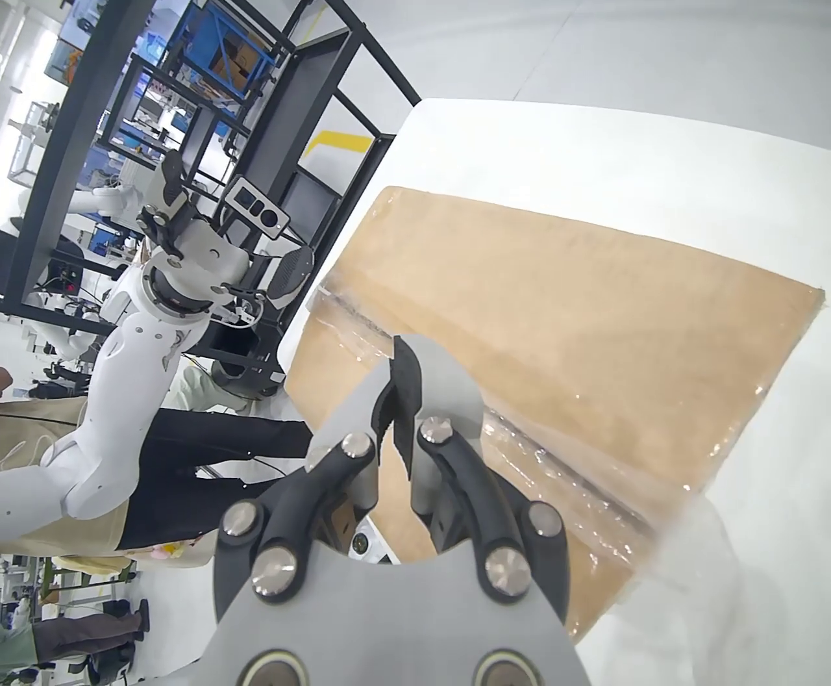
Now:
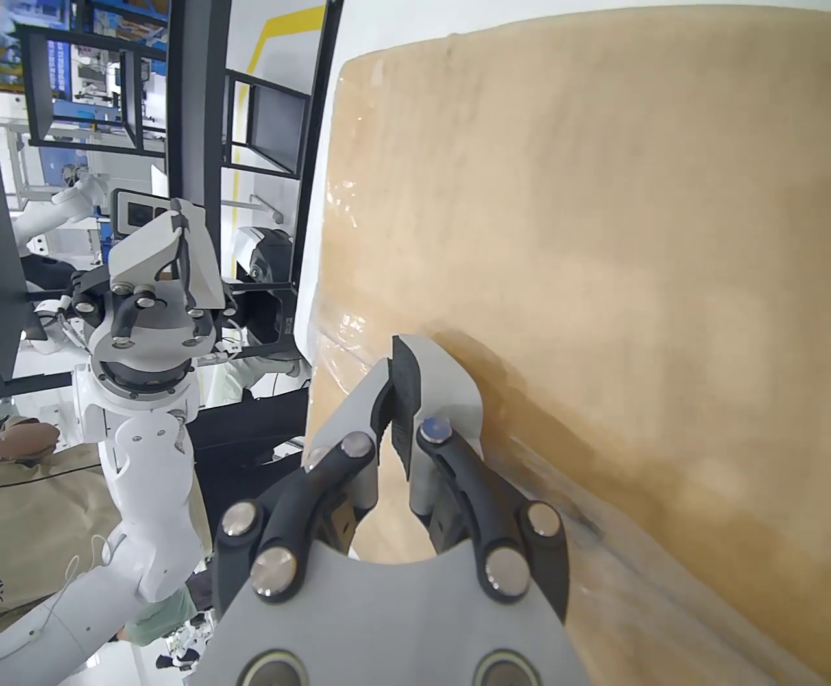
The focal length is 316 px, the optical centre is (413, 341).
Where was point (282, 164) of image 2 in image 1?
[299, 235]
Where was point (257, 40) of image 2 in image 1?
[310, 141]
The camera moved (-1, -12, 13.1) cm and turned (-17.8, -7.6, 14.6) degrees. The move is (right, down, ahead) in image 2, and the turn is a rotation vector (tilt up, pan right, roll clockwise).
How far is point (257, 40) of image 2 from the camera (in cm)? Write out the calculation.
Same point in image 1: (310, 141)
Lens distortion: too large to triangulate
Depth: about 155.9 cm
